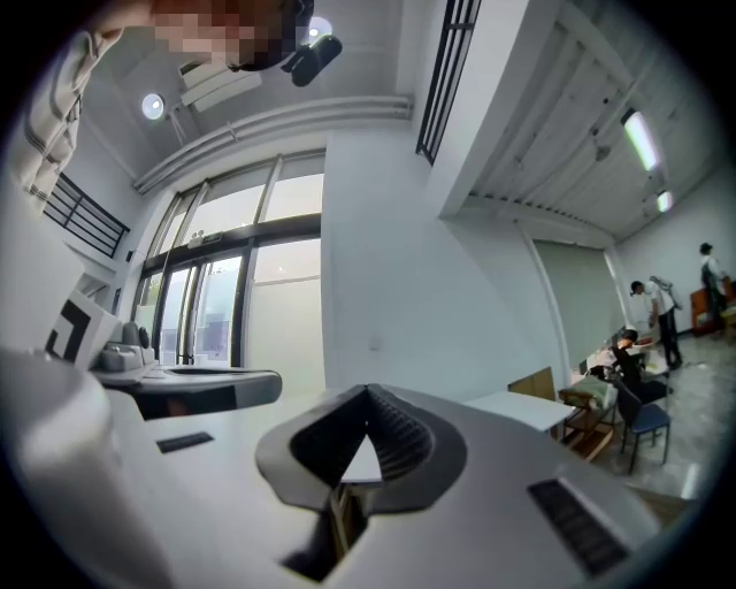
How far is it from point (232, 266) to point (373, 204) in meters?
1.720

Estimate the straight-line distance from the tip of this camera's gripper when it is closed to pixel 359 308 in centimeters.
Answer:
118.3

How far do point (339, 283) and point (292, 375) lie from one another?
91.0cm

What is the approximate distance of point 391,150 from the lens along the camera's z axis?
193.7 centimetres

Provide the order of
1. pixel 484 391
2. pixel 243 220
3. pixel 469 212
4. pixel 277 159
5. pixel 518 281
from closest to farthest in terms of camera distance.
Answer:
pixel 484 391
pixel 518 281
pixel 469 212
pixel 243 220
pixel 277 159

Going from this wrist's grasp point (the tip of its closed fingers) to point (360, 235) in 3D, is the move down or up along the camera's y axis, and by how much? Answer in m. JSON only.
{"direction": "up", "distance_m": 0.587}

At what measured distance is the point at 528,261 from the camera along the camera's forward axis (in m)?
1.505

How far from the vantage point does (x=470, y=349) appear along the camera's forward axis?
1.219 meters

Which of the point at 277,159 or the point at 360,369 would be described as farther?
the point at 277,159

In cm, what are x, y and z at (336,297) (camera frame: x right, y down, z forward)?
(-25.2, 1.2, 130.4)

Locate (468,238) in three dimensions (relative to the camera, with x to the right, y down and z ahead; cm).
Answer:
(97.4, -56.3, 153.0)

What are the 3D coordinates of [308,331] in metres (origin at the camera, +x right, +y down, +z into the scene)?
(-0.549, 0.326, 1.503)

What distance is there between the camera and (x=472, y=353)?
1208 millimetres

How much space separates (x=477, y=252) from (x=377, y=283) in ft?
3.399

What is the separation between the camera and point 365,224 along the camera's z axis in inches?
59.71

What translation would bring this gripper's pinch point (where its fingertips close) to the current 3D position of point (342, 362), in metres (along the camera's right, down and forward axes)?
(-0.186, 0.419, 1.059)

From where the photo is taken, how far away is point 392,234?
1.495m

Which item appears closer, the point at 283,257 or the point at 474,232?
the point at 474,232

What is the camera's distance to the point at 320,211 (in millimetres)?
1917

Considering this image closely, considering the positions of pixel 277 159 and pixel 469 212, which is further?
pixel 277 159

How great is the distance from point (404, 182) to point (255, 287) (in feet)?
6.474

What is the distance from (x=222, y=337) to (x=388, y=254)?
1836 mm

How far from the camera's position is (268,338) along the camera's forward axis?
1.468 metres

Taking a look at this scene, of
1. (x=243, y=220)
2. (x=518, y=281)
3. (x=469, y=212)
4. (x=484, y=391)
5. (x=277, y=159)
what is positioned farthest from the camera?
(x=277, y=159)

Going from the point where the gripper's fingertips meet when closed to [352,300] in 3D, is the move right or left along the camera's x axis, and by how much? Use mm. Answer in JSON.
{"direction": "left", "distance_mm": 122}

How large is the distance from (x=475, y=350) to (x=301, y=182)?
287.3cm

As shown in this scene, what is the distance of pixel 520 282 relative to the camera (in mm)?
1422
